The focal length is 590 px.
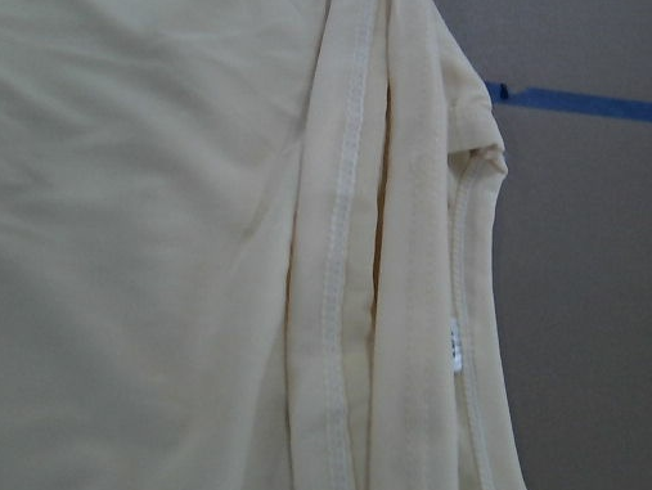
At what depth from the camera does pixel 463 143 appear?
239 millimetres

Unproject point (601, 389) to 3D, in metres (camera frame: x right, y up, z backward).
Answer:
(0.104, -0.054, -0.222)

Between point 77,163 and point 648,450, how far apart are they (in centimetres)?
23.3

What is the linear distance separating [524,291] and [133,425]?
0.488 feet

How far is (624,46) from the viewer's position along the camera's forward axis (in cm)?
26.8

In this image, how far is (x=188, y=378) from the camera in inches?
7.86

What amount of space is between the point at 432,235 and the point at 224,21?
12.2cm

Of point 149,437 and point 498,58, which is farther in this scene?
point 498,58

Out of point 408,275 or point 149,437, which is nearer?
point 149,437

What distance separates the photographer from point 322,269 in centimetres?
21.5

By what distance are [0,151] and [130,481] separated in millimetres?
122

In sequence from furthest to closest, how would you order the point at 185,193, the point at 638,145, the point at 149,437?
the point at 638,145
the point at 185,193
the point at 149,437

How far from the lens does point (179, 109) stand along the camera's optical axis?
22.4cm

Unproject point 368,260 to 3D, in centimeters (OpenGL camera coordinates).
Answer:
(1.6, -0.6, -22.0)

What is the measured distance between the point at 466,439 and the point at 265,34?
0.176m

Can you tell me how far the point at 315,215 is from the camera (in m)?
0.221

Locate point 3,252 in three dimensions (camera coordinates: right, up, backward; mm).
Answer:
(-109, -3, -205)

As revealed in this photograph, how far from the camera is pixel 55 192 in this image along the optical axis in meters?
0.211

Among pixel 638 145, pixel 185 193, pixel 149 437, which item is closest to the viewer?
pixel 149 437

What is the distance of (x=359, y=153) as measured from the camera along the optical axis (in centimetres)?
23.1

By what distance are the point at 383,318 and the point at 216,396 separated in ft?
0.209

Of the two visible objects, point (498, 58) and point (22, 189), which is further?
point (498, 58)

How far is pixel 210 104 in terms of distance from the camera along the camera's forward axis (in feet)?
0.745
